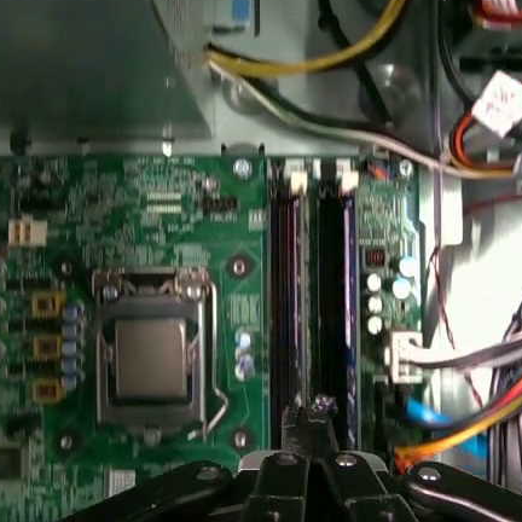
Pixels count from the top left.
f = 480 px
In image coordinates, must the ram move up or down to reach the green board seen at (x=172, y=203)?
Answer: up
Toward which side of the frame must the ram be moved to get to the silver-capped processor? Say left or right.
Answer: left
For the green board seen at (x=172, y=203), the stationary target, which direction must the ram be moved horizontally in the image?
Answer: left
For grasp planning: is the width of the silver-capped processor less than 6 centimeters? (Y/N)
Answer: Y
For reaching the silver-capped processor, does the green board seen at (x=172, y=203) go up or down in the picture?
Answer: down
